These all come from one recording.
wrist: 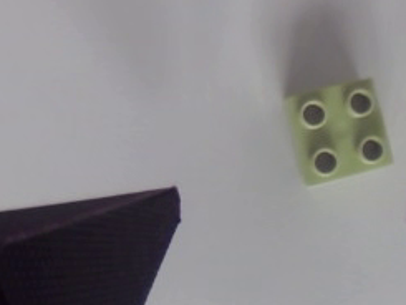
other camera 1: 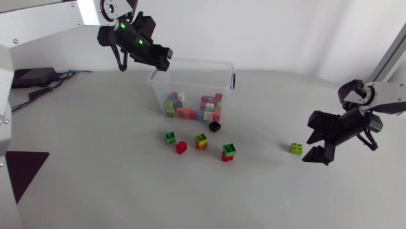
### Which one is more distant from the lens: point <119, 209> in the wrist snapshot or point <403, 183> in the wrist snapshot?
Point <403, 183> in the wrist snapshot.

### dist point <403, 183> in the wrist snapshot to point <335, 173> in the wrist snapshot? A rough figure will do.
About 4 centimeters.

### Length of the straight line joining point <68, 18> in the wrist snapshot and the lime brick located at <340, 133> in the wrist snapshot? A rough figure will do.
About 13 centimeters.

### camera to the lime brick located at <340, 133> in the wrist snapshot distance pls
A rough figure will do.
About 12 centimeters.

